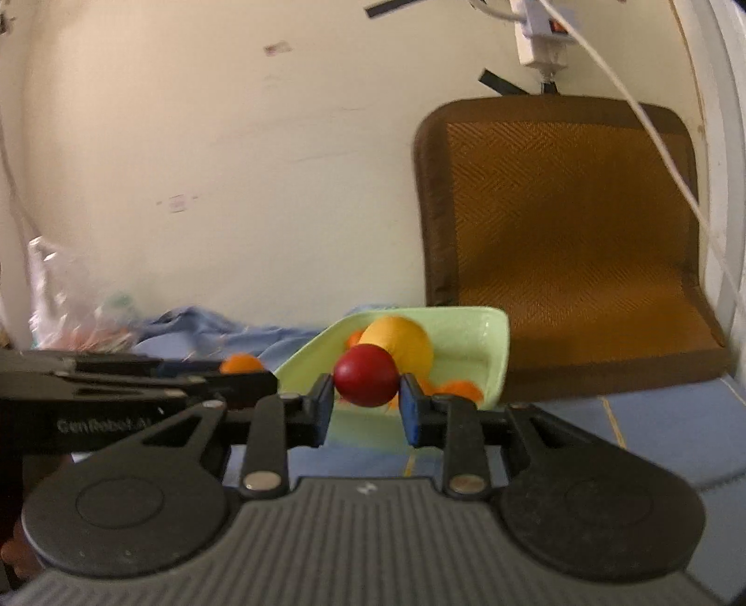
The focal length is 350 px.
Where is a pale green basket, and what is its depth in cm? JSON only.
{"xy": [470, 339], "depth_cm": 32.0}
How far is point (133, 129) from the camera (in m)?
0.412
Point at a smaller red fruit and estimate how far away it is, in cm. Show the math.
Position in the image: (366, 375)
Opposite edges: (354, 346), (376, 406)
Apparent size = √((376 − 354)² + (406 − 346)²) = 64 px
Actual size ≈ 2.6 cm
Depth = focal length × actual size / apparent size = 350 × 2.6 / 64 = 14.2 cm
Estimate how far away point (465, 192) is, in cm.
33.6
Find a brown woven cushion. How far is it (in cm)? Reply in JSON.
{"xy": [555, 217], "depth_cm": 32.2}
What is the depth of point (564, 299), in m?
0.347
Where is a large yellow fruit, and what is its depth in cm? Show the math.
Position in the image: (402, 337)
Opposite edges: (373, 321), (431, 364)
Apparent size = √((431 − 373)² + (364 − 321)²) = 72 px
Actual size ≈ 6.1 cm
Depth = focal length × actual size / apparent size = 350 × 6.1 / 72 = 29.7 cm
